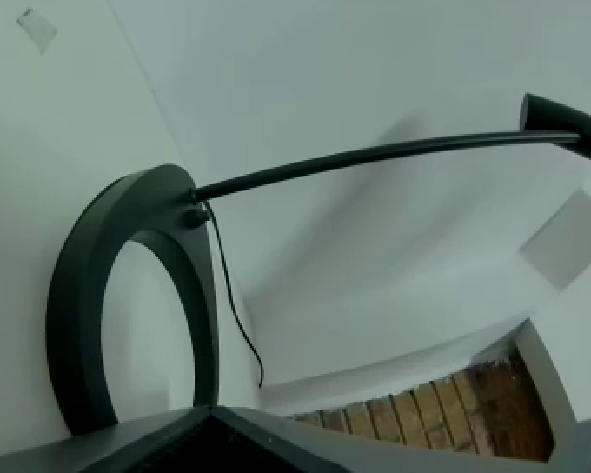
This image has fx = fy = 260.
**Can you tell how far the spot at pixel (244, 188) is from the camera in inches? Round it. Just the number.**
7

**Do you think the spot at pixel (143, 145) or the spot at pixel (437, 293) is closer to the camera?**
spot at pixel (143, 145)

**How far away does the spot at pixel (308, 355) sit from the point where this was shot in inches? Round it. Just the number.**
18

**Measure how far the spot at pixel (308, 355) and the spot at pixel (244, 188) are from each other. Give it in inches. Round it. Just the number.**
14

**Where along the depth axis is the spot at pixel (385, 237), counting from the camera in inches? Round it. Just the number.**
17

